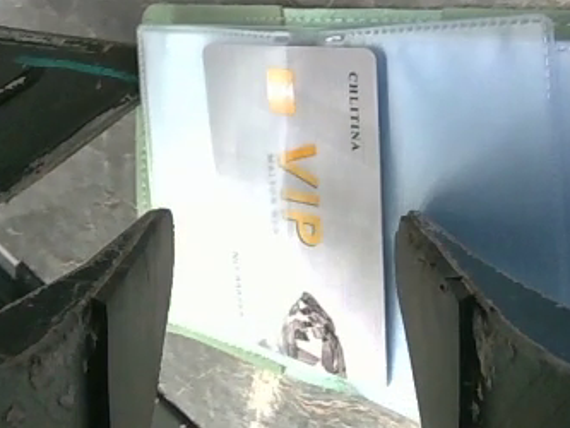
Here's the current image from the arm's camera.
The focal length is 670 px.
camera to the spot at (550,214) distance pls about 0.128 m
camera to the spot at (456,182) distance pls about 0.139 m
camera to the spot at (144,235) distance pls about 0.130 m
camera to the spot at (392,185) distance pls about 0.150 m
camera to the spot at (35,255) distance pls about 0.305 m
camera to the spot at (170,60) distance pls about 0.184 m
